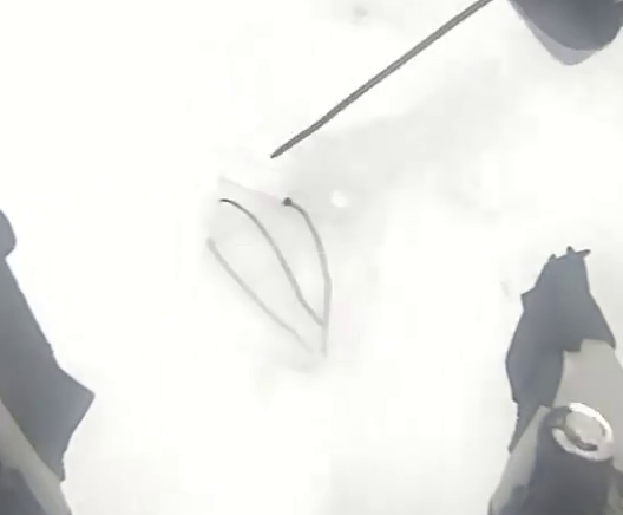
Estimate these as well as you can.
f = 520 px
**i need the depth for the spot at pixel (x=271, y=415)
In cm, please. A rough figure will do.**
29

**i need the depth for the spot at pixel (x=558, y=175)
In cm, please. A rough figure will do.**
40

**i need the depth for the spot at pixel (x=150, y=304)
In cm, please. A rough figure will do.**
27

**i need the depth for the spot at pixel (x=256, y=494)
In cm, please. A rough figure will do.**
28

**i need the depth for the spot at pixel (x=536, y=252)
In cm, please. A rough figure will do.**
38

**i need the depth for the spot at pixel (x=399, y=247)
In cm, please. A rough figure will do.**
34

